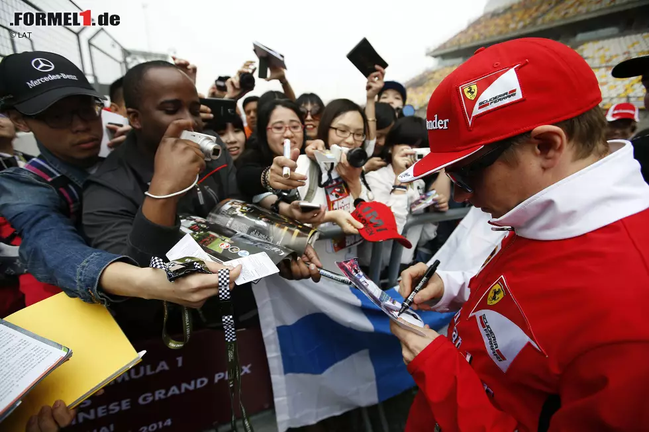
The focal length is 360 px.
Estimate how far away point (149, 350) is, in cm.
81.6
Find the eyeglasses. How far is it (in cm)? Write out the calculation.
Location: (68, 116)
Edges: (32, 116), (102, 108)
Span in pixels = √((102 - 32)² + (116 - 108)²) = 70 px
Actual span ≈ 14.9 cm
Depth = focal length × actual span / span in pixels = 360 × 14.9 / 70 = 76.6 cm
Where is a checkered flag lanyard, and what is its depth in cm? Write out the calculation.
Location: (226, 319)
Edges: (182, 259), (252, 431)
Span in pixels = √((252 - 182)² + (431 - 259)²) = 186 px
Actual span ≈ 30.5 cm
Depth = focal length × actual span / span in pixels = 360 × 30.5 / 186 = 59.0 cm
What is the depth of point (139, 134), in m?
0.82
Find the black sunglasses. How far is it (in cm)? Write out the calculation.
Location: (475, 167)
Edges: (453, 182), (510, 142)
Span in pixels = √((510 - 453)² + (182 - 142)²) = 70 px
Actual span ≈ 10.8 cm
Depth = focal length × actual span / span in pixels = 360 × 10.8 / 70 = 55.5 cm
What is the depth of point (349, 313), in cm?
99.6
